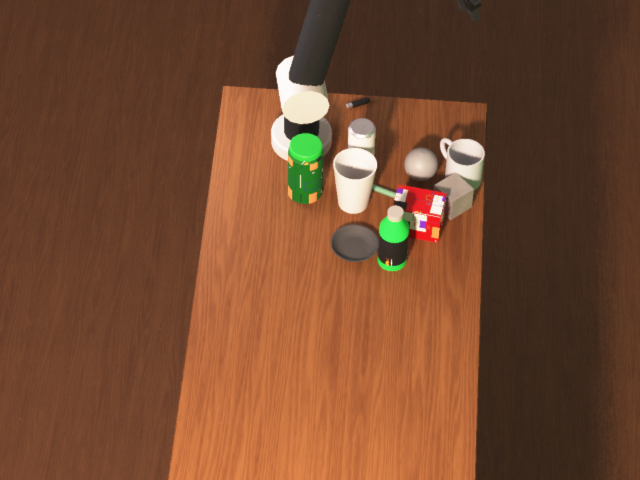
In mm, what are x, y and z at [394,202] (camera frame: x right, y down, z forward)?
(144, -72, 4145)

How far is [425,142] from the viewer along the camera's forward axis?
4352 mm

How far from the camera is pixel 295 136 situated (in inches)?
163.95

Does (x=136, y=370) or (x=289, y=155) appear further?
(x=136, y=370)

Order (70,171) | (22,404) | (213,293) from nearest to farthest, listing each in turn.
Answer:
(213,293)
(22,404)
(70,171)

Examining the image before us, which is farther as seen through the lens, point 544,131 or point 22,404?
point 544,131

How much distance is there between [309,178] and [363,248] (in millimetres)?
172

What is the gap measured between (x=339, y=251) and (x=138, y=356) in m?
0.894

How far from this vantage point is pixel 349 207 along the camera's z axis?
165.77 inches

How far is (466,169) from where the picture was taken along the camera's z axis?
421.5cm

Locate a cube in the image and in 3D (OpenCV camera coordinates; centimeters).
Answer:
(455, 195), at (26.4, -8.7, 419.0)

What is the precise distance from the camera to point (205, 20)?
5.592m

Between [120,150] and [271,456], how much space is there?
1.614 meters

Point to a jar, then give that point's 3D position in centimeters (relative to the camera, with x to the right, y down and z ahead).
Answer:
(305,168), at (-2.8, -13.8, 415.2)

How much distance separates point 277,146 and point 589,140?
1.295 m

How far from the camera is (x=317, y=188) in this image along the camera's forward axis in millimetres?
4212

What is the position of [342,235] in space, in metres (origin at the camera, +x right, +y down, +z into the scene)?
(0.044, -0.009, 4.180)

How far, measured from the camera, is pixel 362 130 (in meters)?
4.187

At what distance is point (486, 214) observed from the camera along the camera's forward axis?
5186 mm
